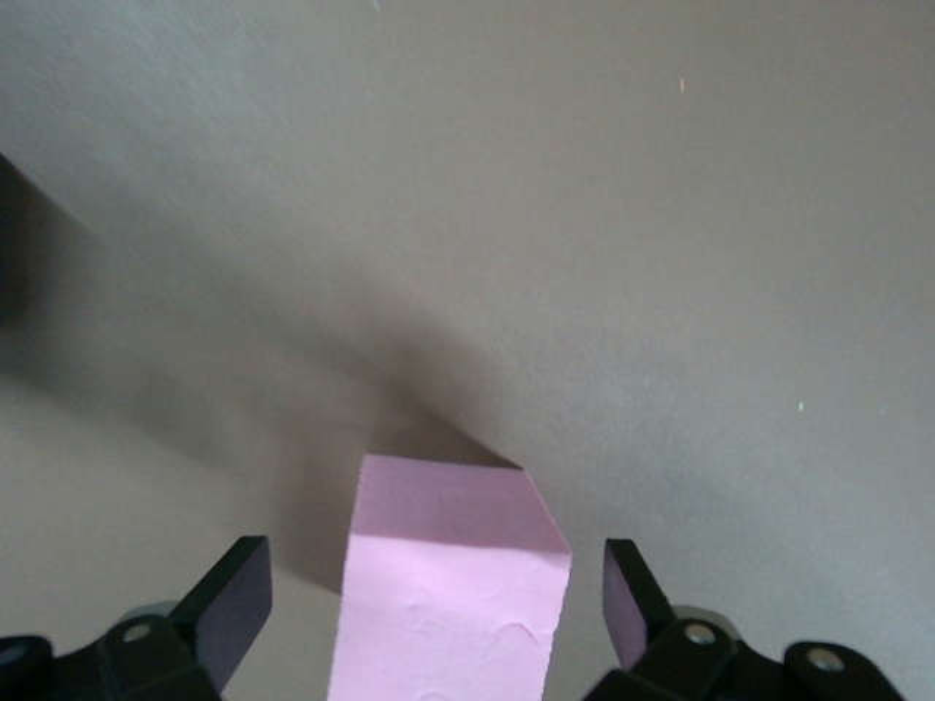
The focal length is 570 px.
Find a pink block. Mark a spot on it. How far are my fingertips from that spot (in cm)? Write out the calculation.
Where the fingertips would meet: pixel (436, 570), depth ≈ 16.4 cm
Pink block: pixel (459, 562), depth ≈ 15.2 cm
Ahead = object depth − fingertip depth = 15.2 − 16.4 = -1.2 cm
Right of the fingertips ≈ 0.7 cm
Down from the fingertips ≈ -0.7 cm
Straight-line distance = √(ahead² + right² + down²) = √((-1.2)² + 0.7² + (-0.7)²) = 1.6 cm
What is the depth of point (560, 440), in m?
0.214
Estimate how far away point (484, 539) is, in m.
0.159
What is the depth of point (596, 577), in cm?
22.8
